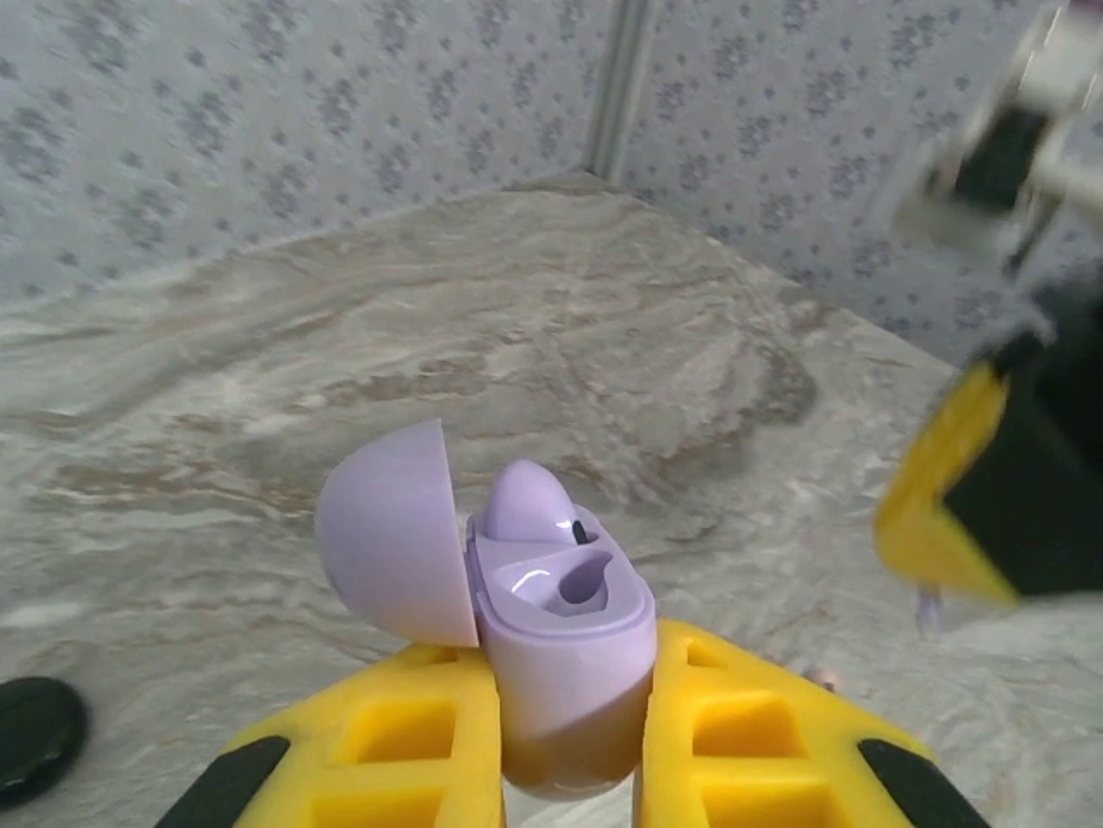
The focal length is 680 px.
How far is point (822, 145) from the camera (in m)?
0.702
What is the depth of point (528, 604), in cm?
7.7
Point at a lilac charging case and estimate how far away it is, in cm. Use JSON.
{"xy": [562, 663], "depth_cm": 7.1}
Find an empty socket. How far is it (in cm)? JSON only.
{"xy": [583, 587], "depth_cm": 8.6}
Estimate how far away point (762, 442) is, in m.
0.498
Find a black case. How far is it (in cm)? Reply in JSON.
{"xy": [26, 733], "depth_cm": 25.6}
